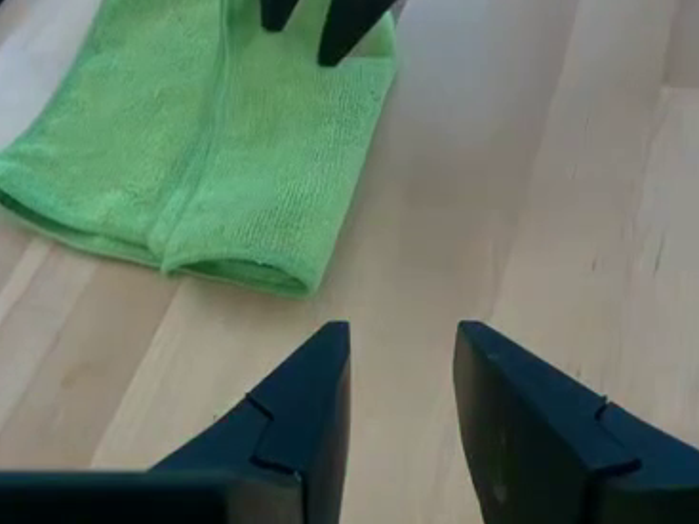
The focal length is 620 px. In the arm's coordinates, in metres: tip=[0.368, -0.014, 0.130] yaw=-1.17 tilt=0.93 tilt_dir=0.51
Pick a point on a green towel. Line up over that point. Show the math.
Green towel: at (185, 162)
Where the gripper would land: (426, 509)
Offset right in the picture ~ -0.112 m
Offset up in the picture ~ 0.174 m
Picture right, in the arm's axes = (cos(yaw), sin(yaw)) = (cos(-1.17), sin(-1.17)) = (0.390, -0.921)
Picture up, in the arm's axes = (-sin(yaw), cos(yaw)) = (0.921, 0.390)
Move = offset right * picture right + offset up * picture up = -0.112 * (0.390, -0.921) + 0.174 * (0.921, 0.390) = (0.117, 0.171) m
New position = tip + move = (0.368, -0.014) + (0.117, 0.171) = (0.485, 0.157) m
Distance to move = sqrt(0.117**2 + 0.171**2) = 0.207 m
Lined up before the move (within 0.02 m)? 0.207 >= 0.02, so no
